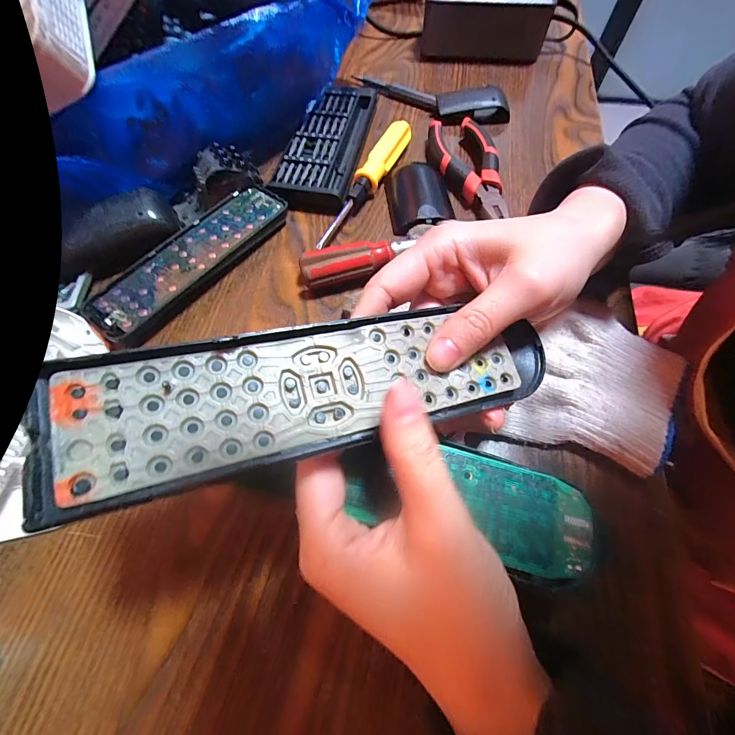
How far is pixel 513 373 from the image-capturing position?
155 millimetres

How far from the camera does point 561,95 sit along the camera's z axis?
34.9 centimetres

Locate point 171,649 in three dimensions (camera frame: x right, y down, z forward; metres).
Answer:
(-0.088, 0.127, 0.156)

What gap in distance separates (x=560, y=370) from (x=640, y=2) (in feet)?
5.776

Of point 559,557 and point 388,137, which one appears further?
point 388,137

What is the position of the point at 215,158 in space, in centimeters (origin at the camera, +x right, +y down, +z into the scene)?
(-11.4, -15.7, 26.0)

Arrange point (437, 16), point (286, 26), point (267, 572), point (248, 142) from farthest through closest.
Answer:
1. point (437, 16)
2. point (248, 142)
3. point (286, 26)
4. point (267, 572)

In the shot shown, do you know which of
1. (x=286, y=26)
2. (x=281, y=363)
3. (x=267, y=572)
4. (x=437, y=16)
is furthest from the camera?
(x=437, y=16)

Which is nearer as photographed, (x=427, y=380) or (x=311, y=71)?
(x=427, y=380)

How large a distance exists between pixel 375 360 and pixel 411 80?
1.296 ft

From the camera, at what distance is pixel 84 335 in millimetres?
220

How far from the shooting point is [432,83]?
1.209ft

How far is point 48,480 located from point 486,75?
0.484m

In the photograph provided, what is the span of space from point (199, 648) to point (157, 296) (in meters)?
0.197

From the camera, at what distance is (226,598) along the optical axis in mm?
165

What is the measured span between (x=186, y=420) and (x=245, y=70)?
10.79 inches

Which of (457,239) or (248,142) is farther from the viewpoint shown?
(248,142)

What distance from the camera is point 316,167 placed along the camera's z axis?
0.284 meters

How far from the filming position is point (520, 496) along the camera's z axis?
0.150m

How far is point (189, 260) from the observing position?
24.1 centimetres

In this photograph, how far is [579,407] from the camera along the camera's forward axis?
0.193m

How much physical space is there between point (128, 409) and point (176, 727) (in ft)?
0.458

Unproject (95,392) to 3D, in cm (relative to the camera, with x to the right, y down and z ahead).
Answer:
(-8.6, 0.8, 10.9)
